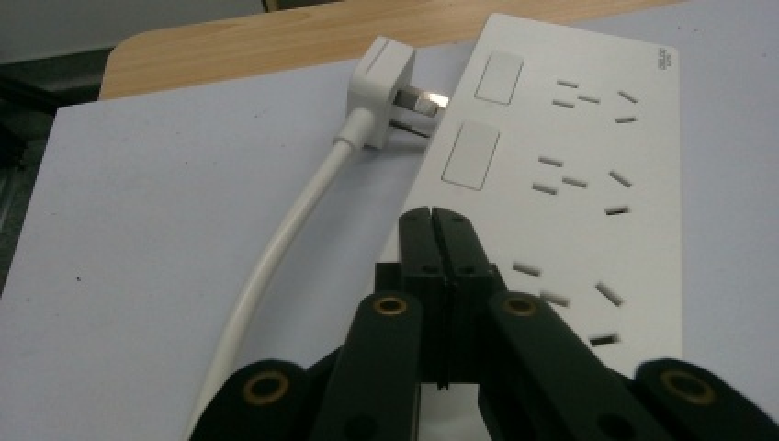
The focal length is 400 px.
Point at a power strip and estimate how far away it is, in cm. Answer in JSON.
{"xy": [550, 162], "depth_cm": 14.0}
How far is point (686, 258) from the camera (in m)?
0.147
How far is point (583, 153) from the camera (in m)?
0.141
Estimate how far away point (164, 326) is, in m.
0.135
